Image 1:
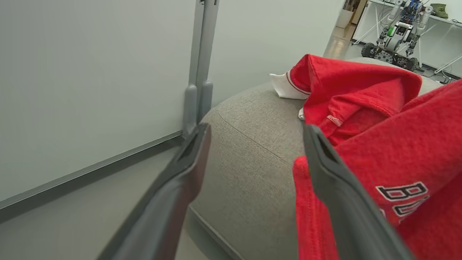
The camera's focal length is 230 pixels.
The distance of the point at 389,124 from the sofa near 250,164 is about 24 cm.
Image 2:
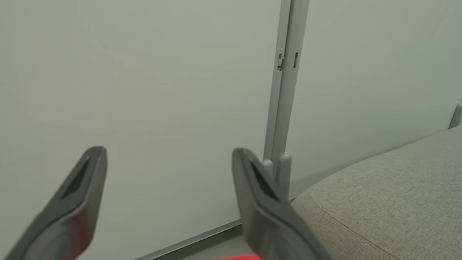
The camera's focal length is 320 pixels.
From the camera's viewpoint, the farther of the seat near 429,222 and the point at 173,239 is the point at 173,239.
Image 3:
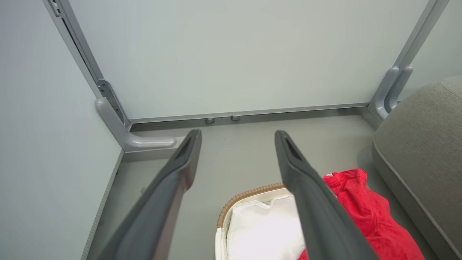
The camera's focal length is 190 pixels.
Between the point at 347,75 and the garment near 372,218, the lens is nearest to the garment near 372,218.
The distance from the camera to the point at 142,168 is 59 cm.
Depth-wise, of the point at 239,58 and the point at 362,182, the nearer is the point at 362,182.
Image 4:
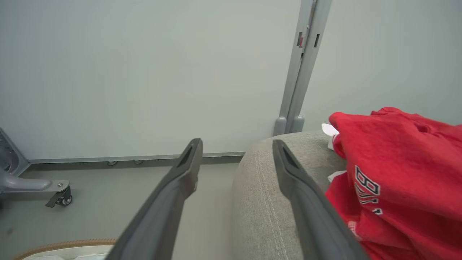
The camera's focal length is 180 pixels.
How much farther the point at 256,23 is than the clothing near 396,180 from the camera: 33 cm.
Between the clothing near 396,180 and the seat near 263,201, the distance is 16 cm.
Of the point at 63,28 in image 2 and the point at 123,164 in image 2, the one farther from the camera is the point at 123,164 in image 2.
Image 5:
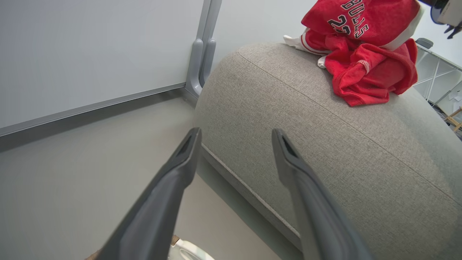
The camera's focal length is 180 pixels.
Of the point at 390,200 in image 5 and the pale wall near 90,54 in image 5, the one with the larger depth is the pale wall near 90,54 in image 5.
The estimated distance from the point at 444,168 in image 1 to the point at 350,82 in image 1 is 24 cm.
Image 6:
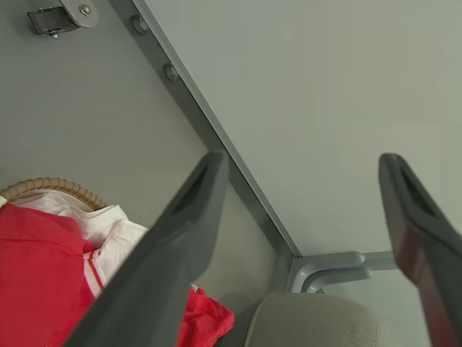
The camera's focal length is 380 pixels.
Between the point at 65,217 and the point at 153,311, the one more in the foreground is the point at 153,311.
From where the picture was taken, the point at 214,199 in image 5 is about 43 cm away.
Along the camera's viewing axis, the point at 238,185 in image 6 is 92 cm out.
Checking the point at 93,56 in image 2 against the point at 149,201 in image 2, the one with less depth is the point at 93,56 in image 2.
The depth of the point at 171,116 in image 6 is 76 cm.
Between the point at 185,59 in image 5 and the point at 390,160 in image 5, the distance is 57 cm.
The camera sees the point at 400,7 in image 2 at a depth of 94 cm.
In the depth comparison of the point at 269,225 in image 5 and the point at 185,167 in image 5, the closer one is the point at 185,167 in image 5.
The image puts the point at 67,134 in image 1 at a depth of 51 cm.
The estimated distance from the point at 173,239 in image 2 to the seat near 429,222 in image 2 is 49 cm.
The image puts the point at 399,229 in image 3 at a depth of 30 cm.
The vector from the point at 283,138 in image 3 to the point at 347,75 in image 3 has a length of 67 cm.
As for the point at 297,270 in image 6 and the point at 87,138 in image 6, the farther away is the point at 297,270 in image 6.
